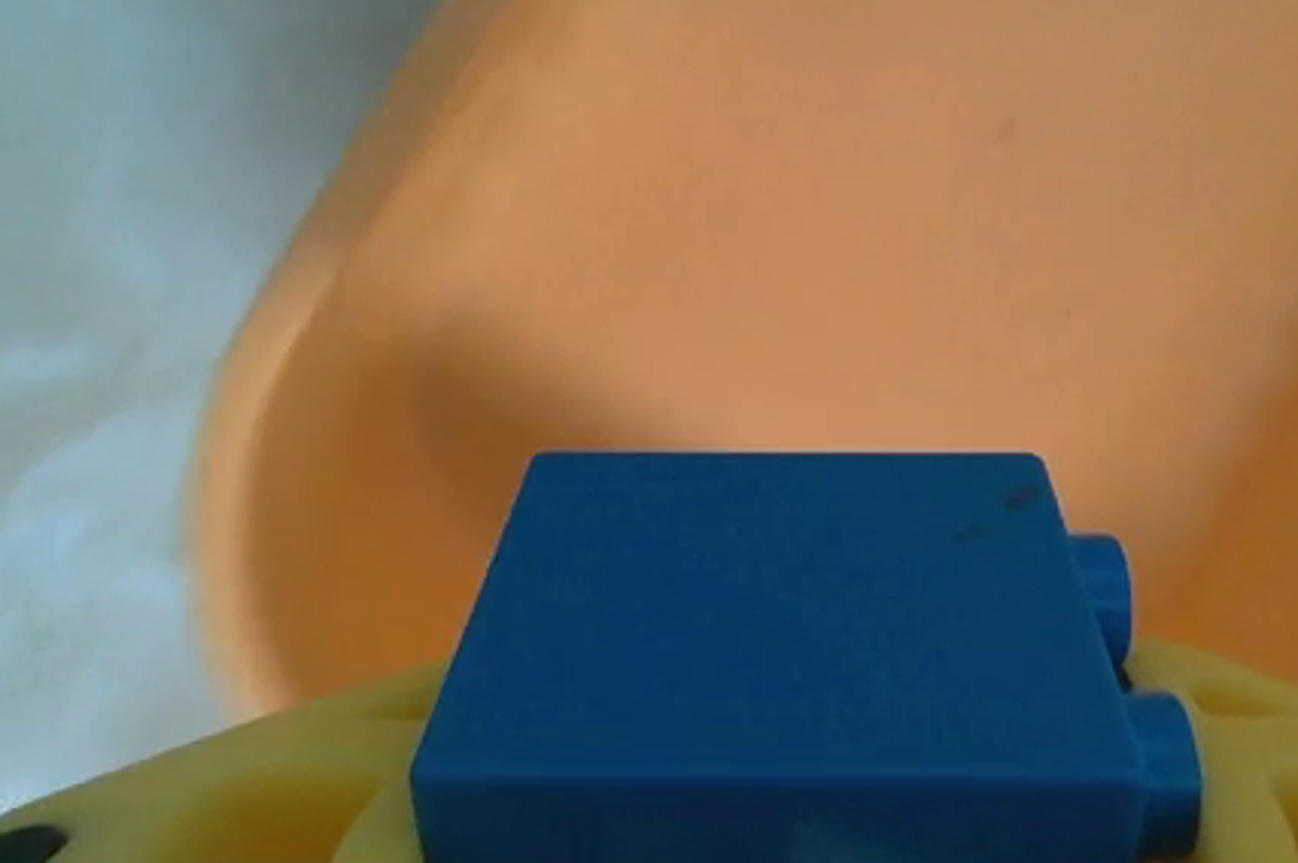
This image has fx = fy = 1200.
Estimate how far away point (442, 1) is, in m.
0.186
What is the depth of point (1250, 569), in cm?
20.5
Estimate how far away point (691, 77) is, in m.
0.193
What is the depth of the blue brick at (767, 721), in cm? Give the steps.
Physical size ≈ 3.7 cm
Endpoints: (430, 721), (1132, 721)
Apparent size = 1132 - 430 = 702 px
Depth = focal length * physical size / apparent size = 1200 * 3.7 / 702 = 6.3 cm
